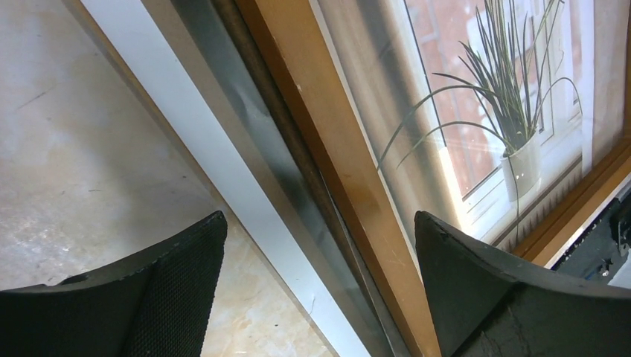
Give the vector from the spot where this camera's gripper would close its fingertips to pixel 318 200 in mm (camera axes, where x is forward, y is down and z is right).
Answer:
(24, -8, -1)

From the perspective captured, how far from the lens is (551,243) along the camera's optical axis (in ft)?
0.914

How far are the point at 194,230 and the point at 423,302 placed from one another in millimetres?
149

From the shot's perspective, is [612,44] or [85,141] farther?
[612,44]

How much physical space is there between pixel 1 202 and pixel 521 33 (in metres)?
0.292

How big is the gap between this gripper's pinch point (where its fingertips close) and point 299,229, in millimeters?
30

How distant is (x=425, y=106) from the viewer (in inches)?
7.55

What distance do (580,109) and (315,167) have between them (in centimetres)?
26.0

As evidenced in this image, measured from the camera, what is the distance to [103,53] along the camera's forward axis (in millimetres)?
119

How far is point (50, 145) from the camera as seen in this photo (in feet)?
0.389

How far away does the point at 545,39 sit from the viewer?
0.229 meters

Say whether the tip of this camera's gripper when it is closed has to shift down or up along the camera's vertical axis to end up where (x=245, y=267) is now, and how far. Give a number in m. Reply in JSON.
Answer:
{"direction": "down", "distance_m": 0.028}

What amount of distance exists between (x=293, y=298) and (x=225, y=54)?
137 mm

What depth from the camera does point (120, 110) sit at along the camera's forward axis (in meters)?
0.126

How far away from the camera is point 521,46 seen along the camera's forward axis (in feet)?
0.718

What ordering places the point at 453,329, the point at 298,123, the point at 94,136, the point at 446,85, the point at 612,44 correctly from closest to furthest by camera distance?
the point at 453,329 < the point at 94,136 < the point at 298,123 < the point at 446,85 < the point at 612,44

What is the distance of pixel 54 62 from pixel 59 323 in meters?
0.102

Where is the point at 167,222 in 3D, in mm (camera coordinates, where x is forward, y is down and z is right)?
(145, 20, -70)

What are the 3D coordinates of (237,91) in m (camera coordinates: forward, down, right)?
(0.140, -0.038, -0.036)

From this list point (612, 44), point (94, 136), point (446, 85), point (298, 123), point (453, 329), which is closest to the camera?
point (453, 329)

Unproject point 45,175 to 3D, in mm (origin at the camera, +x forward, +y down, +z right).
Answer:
(120, -1, -104)

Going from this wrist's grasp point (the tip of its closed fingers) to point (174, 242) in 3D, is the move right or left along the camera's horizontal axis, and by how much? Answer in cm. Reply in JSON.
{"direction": "left", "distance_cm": 4.8}

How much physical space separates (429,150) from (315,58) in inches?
4.08

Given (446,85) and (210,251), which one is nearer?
(210,251)

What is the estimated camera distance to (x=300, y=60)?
13.3 centimetres

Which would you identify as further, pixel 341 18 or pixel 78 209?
pixel 341 18

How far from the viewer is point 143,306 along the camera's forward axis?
7.8cm
